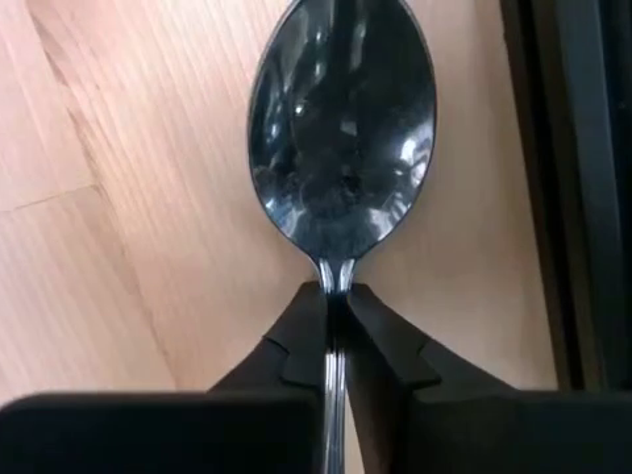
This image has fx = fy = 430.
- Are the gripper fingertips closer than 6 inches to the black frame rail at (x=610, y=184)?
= Yes
